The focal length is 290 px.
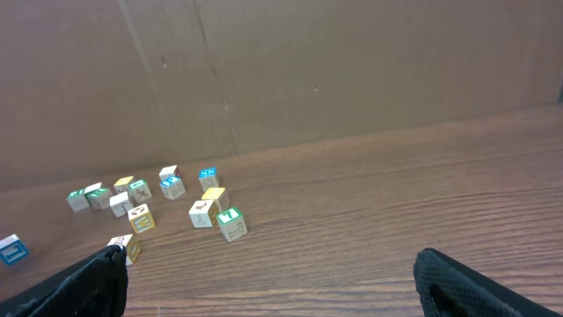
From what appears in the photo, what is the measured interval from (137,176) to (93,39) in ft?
0.987

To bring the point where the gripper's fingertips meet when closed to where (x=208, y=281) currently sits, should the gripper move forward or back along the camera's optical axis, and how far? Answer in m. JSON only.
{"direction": "forward", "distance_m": 0.240}

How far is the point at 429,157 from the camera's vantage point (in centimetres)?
48.1

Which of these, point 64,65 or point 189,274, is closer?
point 189,274

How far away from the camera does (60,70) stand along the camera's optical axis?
60.6 cm

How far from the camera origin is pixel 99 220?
0.510m

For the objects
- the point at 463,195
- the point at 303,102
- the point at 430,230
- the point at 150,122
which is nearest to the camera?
the point at 430,230

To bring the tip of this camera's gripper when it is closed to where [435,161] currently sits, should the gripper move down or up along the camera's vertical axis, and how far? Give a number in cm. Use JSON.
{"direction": "up", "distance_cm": 2.8}

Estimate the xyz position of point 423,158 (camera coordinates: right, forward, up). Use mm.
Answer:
(244, 479, -3)

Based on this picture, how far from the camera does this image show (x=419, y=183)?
1.380 ft

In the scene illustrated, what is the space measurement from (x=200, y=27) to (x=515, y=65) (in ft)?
1.986

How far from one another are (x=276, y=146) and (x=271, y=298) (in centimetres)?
38.7

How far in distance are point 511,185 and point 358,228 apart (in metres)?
0.217

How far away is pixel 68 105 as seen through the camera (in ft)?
2.105

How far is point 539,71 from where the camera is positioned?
53.8 cm

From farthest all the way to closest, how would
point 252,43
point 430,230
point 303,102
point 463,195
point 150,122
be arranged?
1. point 150,122
2. point 303,102
3. point 252,43
4. point 463,195
5. point 430,230

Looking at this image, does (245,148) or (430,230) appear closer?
(430,230)

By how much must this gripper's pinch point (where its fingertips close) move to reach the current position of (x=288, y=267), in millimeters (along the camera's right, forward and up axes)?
(12, 234, -92)

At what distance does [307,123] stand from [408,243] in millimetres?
347

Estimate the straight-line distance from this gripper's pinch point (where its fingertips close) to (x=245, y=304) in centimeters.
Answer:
23.6

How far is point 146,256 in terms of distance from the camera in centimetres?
39.7

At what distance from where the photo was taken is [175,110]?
624 millimetres

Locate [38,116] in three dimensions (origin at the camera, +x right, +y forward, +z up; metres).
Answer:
(-0.564, 0.663, 0.095)

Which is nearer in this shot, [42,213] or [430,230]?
[430,230]

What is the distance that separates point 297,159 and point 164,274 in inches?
12.29

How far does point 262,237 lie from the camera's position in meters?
0.383

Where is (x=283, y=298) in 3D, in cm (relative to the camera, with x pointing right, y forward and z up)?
(0.5, 29.3, -14.5)
